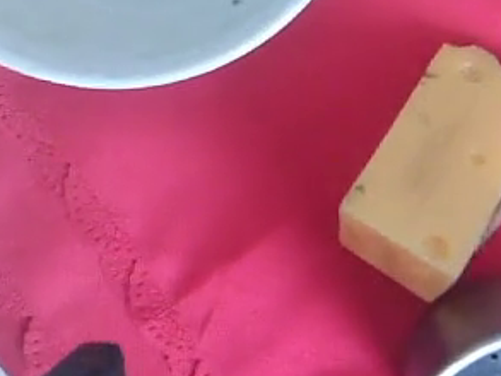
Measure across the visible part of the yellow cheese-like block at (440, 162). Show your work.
True span ≈ 3.3 cm
Opposite edges: (391, 131), (499, 199)
Span in pixels = √((499 - 391)² + (199 - 131)²) = 128 px
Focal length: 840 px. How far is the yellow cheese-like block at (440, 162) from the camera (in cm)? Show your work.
Depth = focal length · true span / span in pixels = 840 · 3.3 / 128 = 21.7 cm
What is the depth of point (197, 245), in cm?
25.4
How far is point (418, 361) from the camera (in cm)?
22.2
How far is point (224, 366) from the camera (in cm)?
25.5
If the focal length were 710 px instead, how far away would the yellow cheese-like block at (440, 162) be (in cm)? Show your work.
Depth = focal length · true span / span in pixels = 710 · 3.3 / 128 = 18.3 cm
